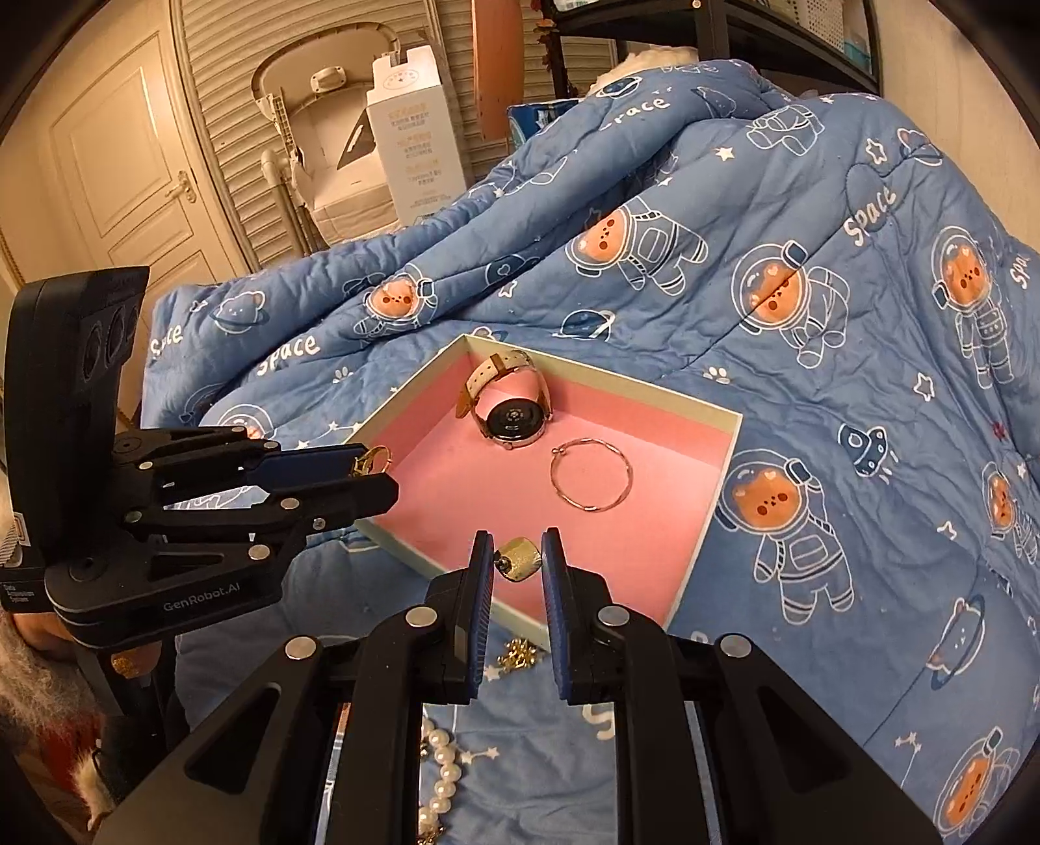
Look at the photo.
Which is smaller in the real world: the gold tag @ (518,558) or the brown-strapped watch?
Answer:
gold tag
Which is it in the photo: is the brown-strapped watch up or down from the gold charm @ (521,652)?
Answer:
up
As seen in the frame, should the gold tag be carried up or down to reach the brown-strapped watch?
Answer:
up
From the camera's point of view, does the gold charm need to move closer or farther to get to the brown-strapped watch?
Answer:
farther
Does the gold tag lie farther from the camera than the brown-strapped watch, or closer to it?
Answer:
closer
